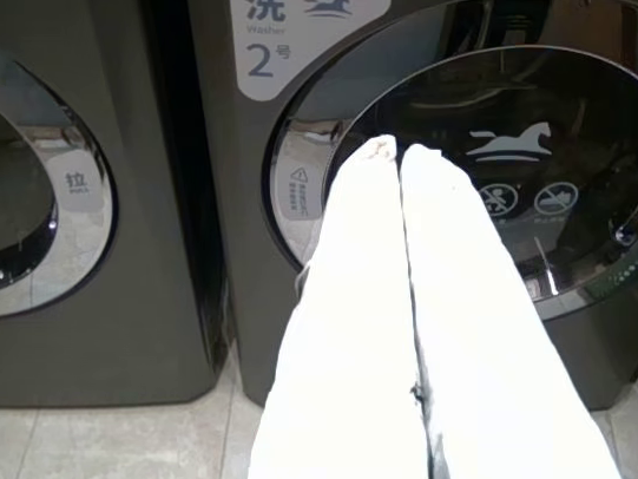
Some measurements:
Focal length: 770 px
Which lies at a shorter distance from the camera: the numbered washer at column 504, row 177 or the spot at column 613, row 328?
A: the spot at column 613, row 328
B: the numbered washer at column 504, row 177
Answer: B: the numbered washer at column 504, row 177
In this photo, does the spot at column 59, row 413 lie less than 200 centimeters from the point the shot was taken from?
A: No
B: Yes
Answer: B: Yes
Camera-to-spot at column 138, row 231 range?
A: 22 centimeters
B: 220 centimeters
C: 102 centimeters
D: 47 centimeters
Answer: C: 102 centimeters
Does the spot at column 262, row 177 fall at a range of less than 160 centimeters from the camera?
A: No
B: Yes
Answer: B: Yes
